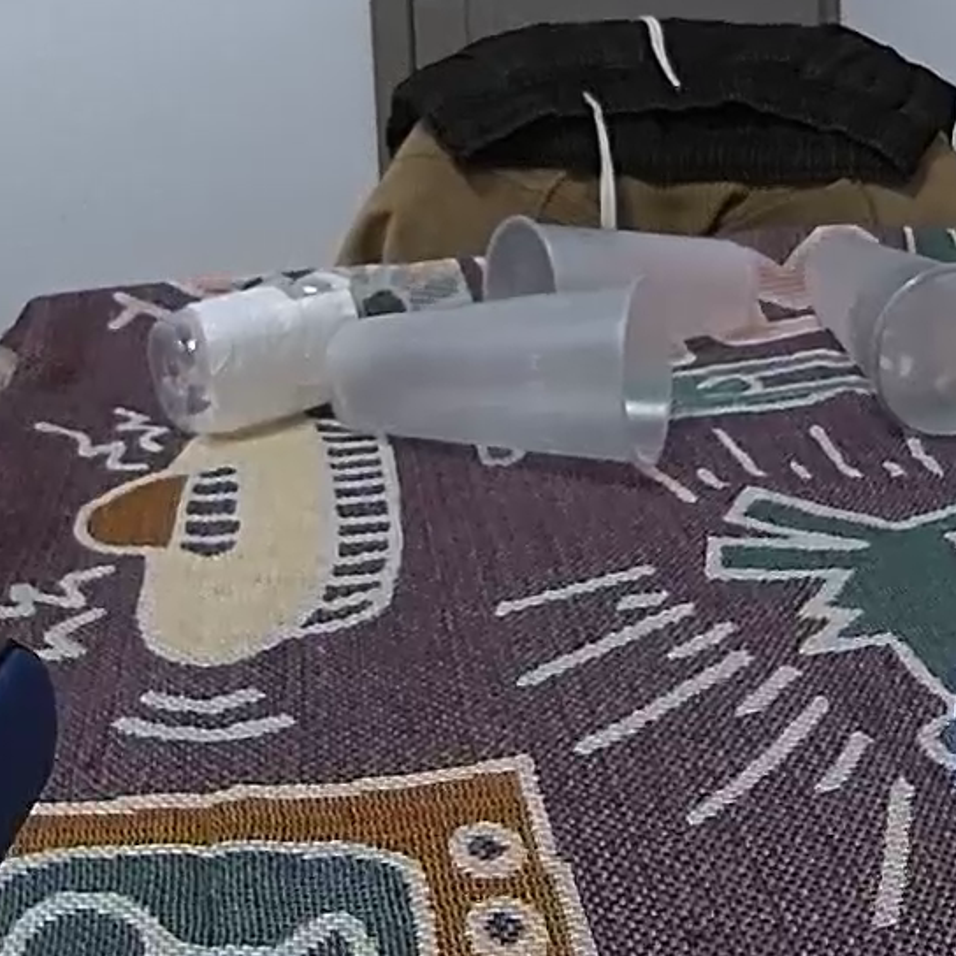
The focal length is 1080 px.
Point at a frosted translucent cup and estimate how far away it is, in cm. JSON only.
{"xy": [573, 376], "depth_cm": 46.1}
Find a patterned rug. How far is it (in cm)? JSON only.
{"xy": [505, 948], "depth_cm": 23.9}
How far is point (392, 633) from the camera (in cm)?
37.6
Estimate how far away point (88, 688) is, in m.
0.341
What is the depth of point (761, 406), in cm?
55.1
